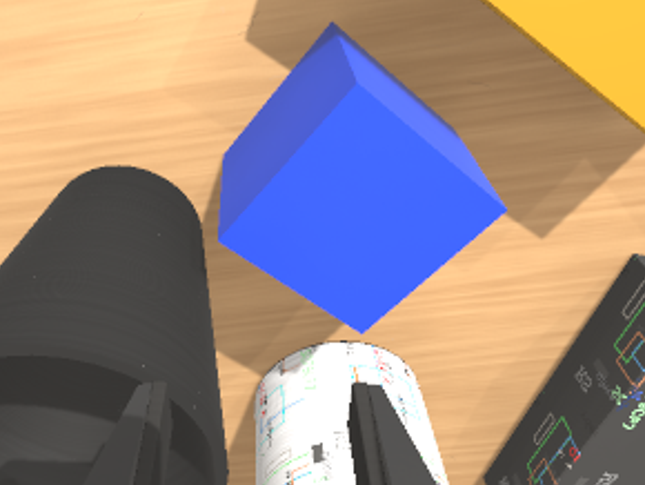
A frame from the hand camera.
Please report the left/right offset of the cup @ x=58, y=414 from the gripper. Answer in a sentence.

Relative to the jaws, the side-to-side position of the cup @ x=58, y=414 is 6.4 cm to the left.

Please report the left/right offset of the block @ x=350, y=185 from the gripper. Answer in a sentence.

Relative to the jaws, the side-to-side position of the block @ x=350, y=185 is 2.4 cm to the right.

Please report the left/right offset of the spot at x=321, y=317 from the gripper. Answer in a sentence.

Relative to the jaws, the side-to-side position of the spot at x=321, y=317 is 2.7 cm to the right.

Please report the left/right offset of the spot at x=610, y=230 from the gripper. Answer in a sentence.

Relative to the jaws, the side-to-side position of the spot at x=610, y=230 is 13.2 cm to the right.

Is the block @ x=350, y=185 beyond where the jaws end up after a 4.7 cm advance along their pointing direction? Answer yes or no.

Yes

In the approach direction, what's the distance between the fingertips and the cup @ x=58, y=414? Answer in a sentence.

In the pointing direction, the distance still to close between the jaws and the cup @ x=58, y=414 is 6.6 cm.

